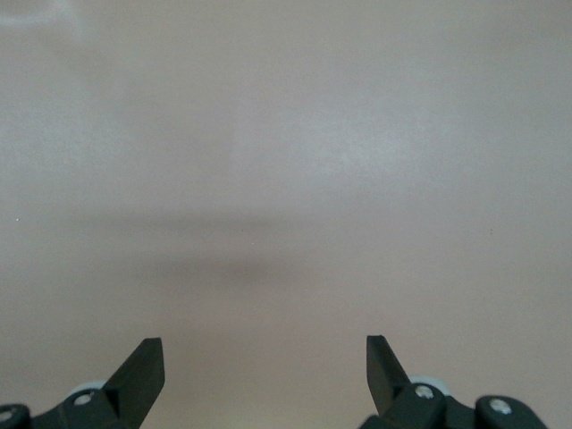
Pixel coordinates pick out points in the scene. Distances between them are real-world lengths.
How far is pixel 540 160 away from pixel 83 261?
853 mm

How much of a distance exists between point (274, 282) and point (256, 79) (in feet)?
1.205

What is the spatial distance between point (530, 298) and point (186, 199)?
0.655m

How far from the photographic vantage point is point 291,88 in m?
0.602

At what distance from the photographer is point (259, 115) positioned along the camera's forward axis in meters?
0.610

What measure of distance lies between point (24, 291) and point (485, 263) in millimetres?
877

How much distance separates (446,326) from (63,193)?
0.758 m

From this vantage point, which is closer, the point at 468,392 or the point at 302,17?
the point at 302,17

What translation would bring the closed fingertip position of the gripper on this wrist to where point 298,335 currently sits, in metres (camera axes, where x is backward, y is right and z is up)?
(-0.489, 0.031, -0.166)

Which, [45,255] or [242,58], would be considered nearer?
[242,58]

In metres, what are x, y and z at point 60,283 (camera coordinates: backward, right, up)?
(-0.664, -0.442, -0.132)

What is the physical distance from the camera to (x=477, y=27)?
1.890 ft

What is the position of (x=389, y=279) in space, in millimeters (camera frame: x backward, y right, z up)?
(-633, 185, -116)

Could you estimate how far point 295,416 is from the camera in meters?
0.672

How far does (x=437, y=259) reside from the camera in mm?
625

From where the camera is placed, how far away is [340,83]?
0.597 meters

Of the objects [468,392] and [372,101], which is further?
[468,392]

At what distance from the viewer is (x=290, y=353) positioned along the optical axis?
658 millimetres

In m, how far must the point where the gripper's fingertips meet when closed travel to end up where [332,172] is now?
0.481

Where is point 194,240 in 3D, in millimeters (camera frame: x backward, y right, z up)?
(-643, -174, -46)

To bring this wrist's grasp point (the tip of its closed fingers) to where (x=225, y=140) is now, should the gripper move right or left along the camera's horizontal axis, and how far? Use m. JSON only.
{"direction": "left", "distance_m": 0.101}

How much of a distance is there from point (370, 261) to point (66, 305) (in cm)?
59.1

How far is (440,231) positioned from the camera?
61.9cm

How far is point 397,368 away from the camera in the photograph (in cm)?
12.0

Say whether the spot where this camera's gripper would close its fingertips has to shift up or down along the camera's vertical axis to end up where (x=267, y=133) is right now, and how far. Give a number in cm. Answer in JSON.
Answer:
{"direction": "up", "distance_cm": 20.6}
